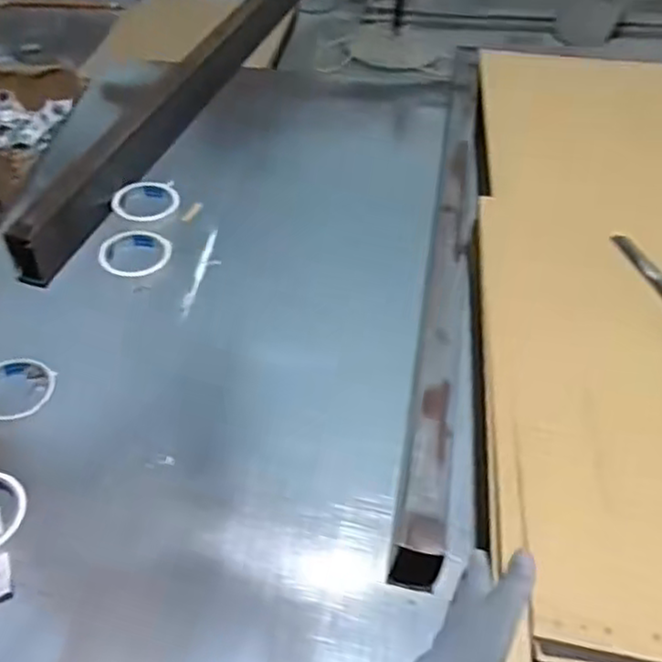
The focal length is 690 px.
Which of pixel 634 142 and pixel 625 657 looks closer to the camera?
pixel 625 657

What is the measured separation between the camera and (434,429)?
662mm

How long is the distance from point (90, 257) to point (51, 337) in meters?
0.15

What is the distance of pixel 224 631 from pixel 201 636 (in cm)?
2.0

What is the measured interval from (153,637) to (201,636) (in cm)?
4.1

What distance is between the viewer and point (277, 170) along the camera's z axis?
3.685 feet

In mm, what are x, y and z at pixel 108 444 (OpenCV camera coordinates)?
(-233, 118, 708)

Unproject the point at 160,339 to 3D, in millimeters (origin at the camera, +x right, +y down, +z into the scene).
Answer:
(-208, 10, 832)

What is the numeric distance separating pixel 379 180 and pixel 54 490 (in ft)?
2.21

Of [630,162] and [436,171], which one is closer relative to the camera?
[630,162]

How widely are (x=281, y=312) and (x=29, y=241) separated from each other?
32.2 cm

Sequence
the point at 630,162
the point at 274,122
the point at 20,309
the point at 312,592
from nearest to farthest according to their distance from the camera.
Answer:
the point at 312,592 → the point at 20,309 → the point at 630,162 → the point at 274,122

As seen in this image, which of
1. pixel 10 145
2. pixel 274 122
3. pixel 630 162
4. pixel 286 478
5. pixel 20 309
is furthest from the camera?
pixel 10 145

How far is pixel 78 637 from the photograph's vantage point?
57.9 centimetres

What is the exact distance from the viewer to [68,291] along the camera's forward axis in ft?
2.90

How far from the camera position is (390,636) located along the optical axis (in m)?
0.60

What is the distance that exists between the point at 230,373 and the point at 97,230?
0.32m

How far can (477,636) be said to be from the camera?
1.680ft

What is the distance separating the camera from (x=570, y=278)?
0.79m

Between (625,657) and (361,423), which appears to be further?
(361,423)

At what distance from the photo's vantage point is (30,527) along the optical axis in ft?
2.06

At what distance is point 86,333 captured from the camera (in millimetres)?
828

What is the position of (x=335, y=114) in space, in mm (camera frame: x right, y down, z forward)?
(6, -374, 1223)
